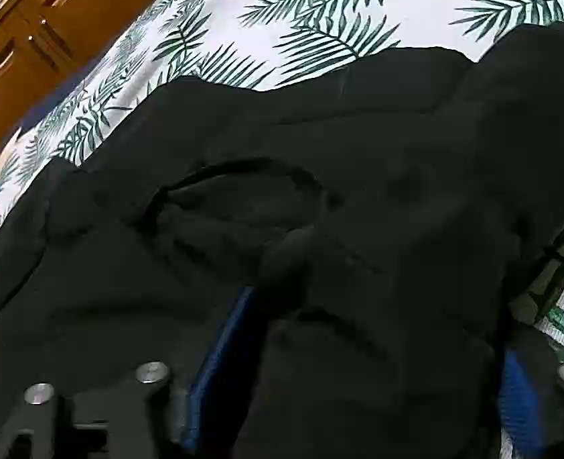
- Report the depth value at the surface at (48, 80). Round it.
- Looks like 87 centimetres.
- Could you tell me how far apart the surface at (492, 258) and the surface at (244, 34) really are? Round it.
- Straight line: 23 centimetres.
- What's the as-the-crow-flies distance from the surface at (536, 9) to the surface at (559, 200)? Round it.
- My estimate is 11 centimetres.
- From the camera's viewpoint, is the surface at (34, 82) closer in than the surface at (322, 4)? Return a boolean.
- false
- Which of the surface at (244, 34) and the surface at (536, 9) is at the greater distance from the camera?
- The surface at (244, 34) is further.
